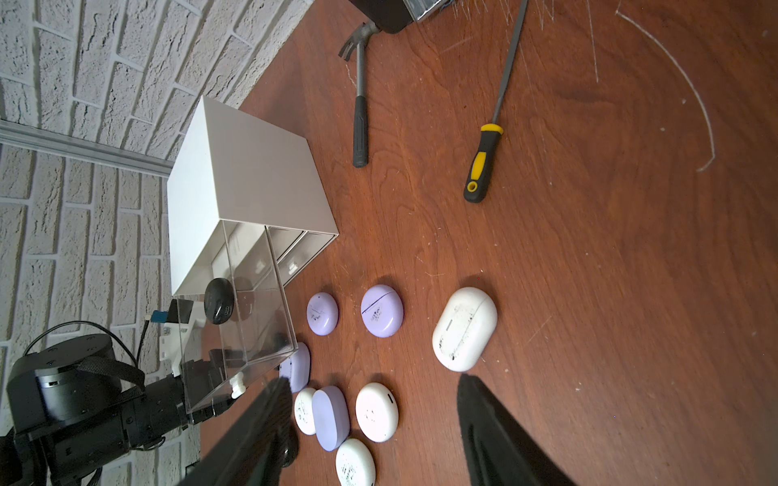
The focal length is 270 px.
How far ahead along the tool axis is the yellow-handled screwdriver from the TCP?
[a] 51.4 cm
[b] 92.0 cm
[c] 16.1 cm
[d] 28.7 cm
-> [c]
What is the lateral distance, with direction, from the gripper tips to the yellow-handled screwdriver?
[a] left by 8.4 cm
[b] right by 8.4 cm
-> [b]
Looking through the wrist camera, do I go up or down to face the yellow-handled screwdriver head-on?
[a] up
[b] down
-> [a]
